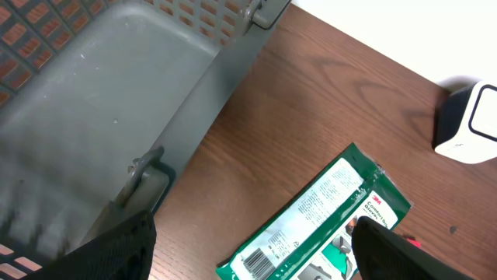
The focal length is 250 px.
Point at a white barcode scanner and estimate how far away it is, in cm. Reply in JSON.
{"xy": [467, 131], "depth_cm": 40.9}
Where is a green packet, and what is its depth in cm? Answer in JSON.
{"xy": [299, 247], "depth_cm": 35.7}
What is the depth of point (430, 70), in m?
0.492
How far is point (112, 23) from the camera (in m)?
0.390
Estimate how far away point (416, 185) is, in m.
0.436
